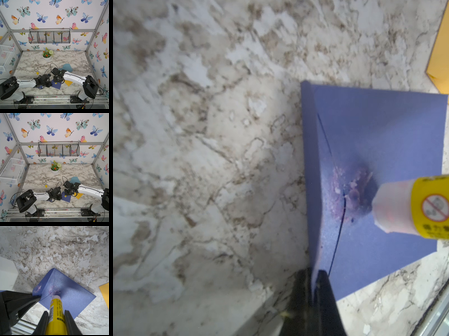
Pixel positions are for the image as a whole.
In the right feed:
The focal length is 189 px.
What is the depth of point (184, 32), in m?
0.065
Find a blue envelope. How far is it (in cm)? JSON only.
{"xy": [385, 140], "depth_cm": 10.6}
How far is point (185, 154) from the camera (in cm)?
6.7
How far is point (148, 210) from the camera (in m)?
0.063
